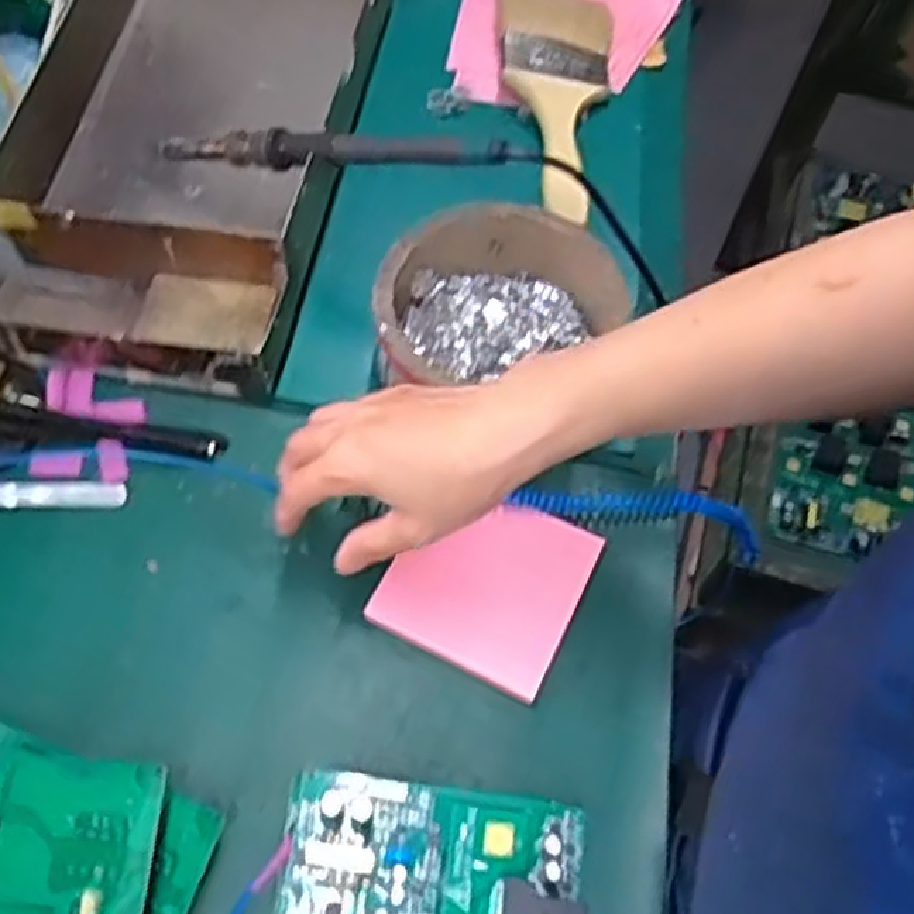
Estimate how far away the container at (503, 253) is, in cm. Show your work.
Edge pixels: (376, 341), (616, 261)
True size parallel to the image plane ≈ 13.0 cm
Size in pixels = √((616 − 376)² + (341 − 261)²) = 253 px
Focal length ≈ 1020 px
Distance from the camera = focal length × true size ÷ size in pixels = 1020 × 13.0 ÷ 253 = 52.4 cm
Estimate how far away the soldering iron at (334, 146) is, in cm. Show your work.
Edge pixels: (161, 148), (511, 148)
True size parallel to the image plane ≈ 18.0 cm
Size in pixels = 511 − 161 = 350 px
Distance from the camera = focal length × true size ÷ size in pixels = 1020 × 18.0 ÷ 350 = 52.5 cm
